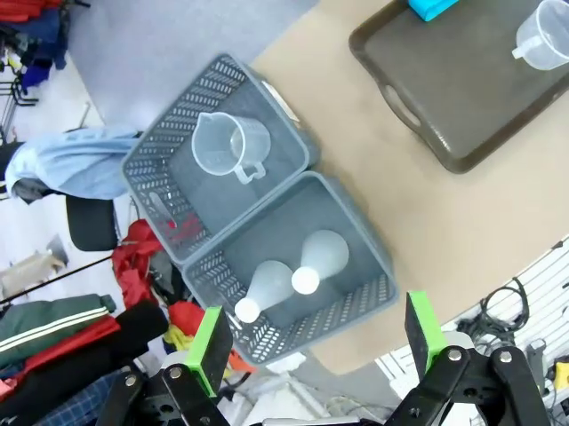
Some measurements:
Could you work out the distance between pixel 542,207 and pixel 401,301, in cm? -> 31.2 cm.
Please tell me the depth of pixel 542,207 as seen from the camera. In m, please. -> 0.433 m.
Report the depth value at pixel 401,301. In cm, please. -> 55.6 cm.
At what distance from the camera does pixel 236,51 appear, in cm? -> 147.6 cm.
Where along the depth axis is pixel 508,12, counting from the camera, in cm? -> 37.2 cm.
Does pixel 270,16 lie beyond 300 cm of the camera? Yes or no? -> No.
